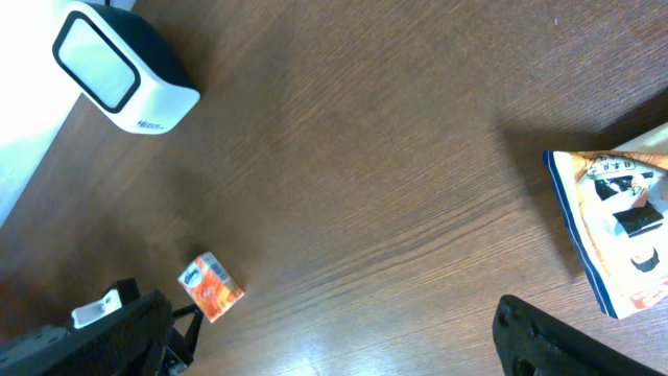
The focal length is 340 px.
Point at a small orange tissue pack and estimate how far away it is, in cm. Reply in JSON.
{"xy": [205, 280], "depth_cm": 43.8}
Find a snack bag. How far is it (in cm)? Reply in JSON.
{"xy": [609, 183], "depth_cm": 21.3}
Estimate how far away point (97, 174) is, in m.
0.516
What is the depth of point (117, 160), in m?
0.487
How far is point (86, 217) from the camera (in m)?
0.556
